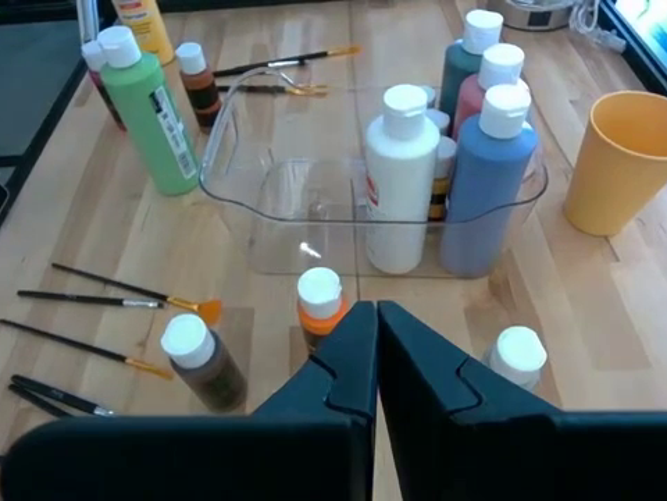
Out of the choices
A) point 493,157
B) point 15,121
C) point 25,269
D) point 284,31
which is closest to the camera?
point 493,157

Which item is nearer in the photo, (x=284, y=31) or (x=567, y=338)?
(x=567, y=338)

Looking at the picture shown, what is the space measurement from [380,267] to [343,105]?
24.7 centimetres

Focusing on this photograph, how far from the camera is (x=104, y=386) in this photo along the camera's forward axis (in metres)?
0.354

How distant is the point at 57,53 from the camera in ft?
7.425

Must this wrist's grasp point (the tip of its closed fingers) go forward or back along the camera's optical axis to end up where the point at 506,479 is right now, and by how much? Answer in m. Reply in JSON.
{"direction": "back", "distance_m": 0.064}

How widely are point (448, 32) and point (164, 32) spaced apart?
393 mm

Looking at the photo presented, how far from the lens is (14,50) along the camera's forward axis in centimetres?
229.7

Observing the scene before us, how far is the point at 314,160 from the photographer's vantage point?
0.491 meters

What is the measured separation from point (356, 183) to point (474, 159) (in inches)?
7.60

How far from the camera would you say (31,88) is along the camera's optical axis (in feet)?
6.862

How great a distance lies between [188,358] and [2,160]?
205.3 cm

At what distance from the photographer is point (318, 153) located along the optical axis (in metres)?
0.496

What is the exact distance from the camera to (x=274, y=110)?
54.9 cm

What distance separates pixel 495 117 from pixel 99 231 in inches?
15.14

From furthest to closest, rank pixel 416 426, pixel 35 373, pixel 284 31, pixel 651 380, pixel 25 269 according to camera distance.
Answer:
pixel 284 31 > pixel 25 269 > pixel 35 373 > pixel 651 380 > pixel 416 426

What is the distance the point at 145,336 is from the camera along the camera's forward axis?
0.378m

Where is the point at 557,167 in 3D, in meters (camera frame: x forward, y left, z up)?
(0.460, -0.234, 0.086)

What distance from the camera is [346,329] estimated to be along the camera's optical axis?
0.087 m

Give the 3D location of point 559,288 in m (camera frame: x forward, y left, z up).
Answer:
(0.377, -0.193, -0.032)

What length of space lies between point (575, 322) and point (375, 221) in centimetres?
18.8

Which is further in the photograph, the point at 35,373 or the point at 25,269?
the point at 25,269

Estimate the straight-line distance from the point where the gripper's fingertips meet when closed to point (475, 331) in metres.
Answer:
0.275

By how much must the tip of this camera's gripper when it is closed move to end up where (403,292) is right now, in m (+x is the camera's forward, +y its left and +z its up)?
(0.277, -0.048, -0.018)

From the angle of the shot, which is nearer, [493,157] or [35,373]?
[493,157]

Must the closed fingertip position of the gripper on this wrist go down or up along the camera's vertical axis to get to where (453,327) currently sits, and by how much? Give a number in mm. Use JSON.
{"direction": "down", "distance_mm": 45}

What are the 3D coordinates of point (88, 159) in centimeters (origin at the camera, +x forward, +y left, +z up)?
(51.7, 28.2, 10.5)
